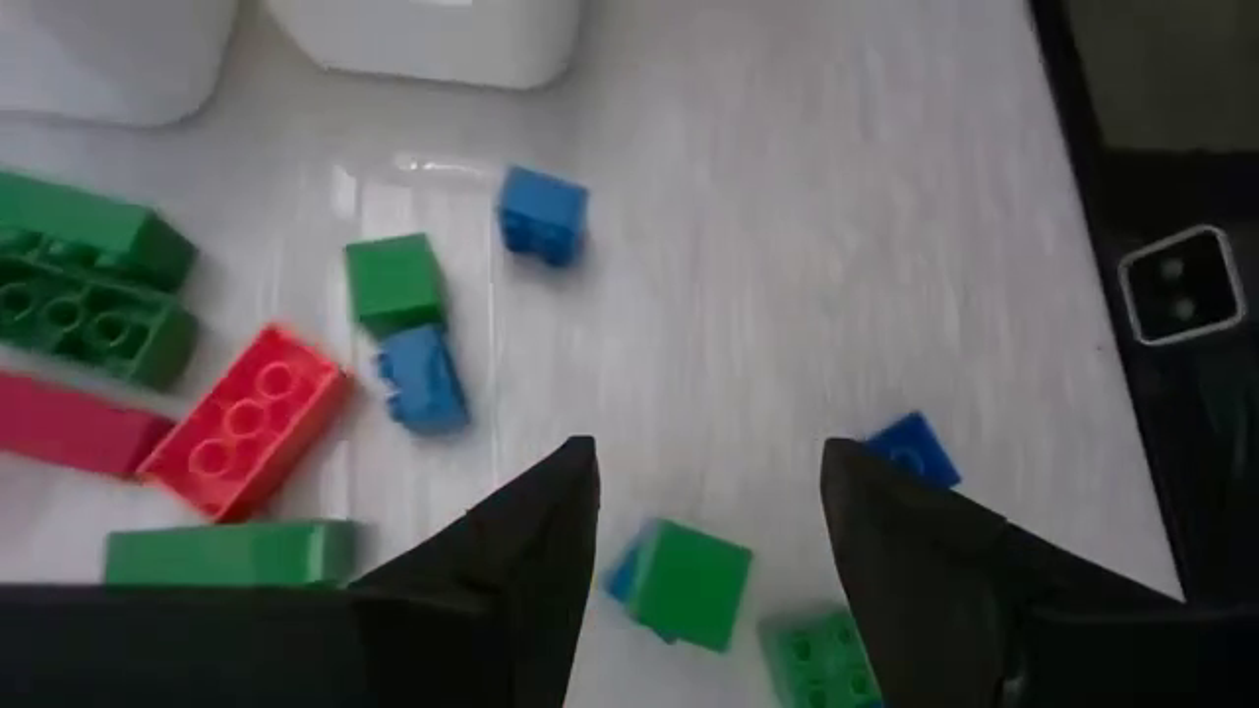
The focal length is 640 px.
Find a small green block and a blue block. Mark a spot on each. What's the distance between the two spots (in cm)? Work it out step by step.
Small green block: pixel (390, 264), depth ~ 22.8 cm
Blue block: pixel (539, 199), depth ~ 24.4 cm
Offset across the image ~ 5.8 cm
Depth offset = 24.4 - 22.8 = 1.6 cm
Total distance = sqrt(offset across the image**2 + depth offset**2) = sqrt(5.8**2 + 1.6**2) = 6.0 cm
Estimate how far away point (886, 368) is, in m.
0.274
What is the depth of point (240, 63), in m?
0.274
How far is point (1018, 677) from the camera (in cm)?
5.7
